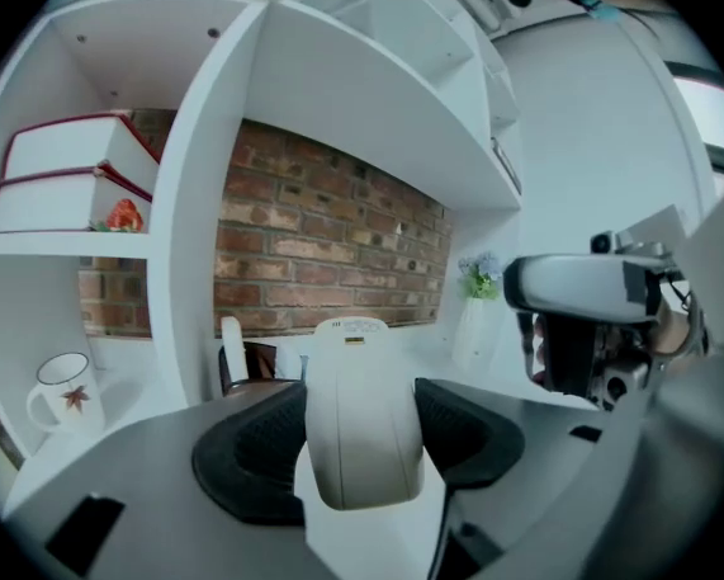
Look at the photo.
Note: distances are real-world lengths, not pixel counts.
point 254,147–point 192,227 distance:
33.0 centimeters
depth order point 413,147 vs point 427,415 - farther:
Point 413,147
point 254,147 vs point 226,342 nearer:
Point 226,342
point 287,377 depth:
20.9 centimeters
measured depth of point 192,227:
12.7 centimeters
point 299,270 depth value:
44.4 centimeters
